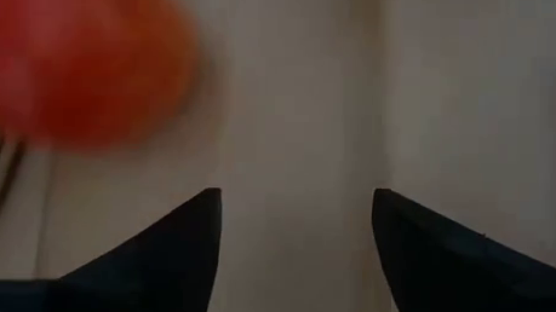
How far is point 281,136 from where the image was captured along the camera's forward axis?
14.2 cm

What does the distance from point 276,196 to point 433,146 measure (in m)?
0.06

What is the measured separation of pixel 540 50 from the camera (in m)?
0.13

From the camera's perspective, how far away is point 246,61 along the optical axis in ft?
0.49

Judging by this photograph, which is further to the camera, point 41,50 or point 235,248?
point 235,248

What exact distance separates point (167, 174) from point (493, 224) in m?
0.11

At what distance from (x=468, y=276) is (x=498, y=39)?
95 mm

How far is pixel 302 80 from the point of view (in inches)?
5.66

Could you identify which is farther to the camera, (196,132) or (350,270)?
(196,132)

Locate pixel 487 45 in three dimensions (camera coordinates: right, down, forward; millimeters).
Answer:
(69, -37, 130)

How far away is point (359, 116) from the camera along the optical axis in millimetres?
136

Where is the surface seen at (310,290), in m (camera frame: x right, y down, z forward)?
(0.011, 0.044, 0.131)

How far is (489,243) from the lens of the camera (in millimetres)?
75

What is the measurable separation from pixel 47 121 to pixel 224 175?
6.0cm

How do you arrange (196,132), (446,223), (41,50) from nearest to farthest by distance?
(446,223) < (41,50) < (196,132)

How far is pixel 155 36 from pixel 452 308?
0.363 ft

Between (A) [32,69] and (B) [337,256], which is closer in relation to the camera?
(A) [32,69]

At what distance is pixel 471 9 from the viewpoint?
0.437 ft

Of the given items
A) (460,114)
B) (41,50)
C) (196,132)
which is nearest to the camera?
(41,50)

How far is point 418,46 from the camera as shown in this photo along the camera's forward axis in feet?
0.44

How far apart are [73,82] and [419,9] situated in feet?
0.38

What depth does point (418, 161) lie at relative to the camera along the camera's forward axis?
0.13 metres

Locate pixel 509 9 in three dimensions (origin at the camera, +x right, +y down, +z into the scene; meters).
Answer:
(0.077, -0.049, 0.130)
